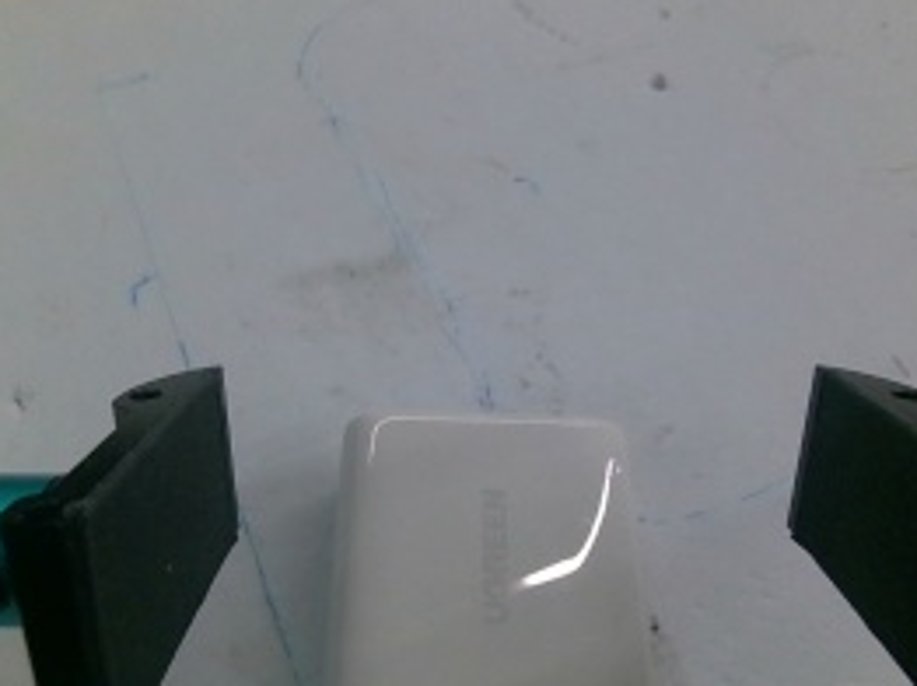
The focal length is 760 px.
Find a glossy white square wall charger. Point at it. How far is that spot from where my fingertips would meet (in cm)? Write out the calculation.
Where the fingertips would meet: at (513, 456), depth ~ 11.4 cm
Glossy white square wall charger: at (488, 610), depth ~ 10.6 cm
Ahead = object depth - fingertip depth = 10.6 - 11.4 = -0.8 cm
Right of the fingertips ~ -0.4 cm
Down from the fingertips ~ 2.1 cm
Distance = sqrt(ahead**2 + right**2 + down**2) = sqrt((-0.8)**2 + (-0.4)**2 + 2.1**2) = 2.3 cm
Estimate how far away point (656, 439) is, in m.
0.154
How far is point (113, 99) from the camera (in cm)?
19.3
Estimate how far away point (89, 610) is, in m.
0.069
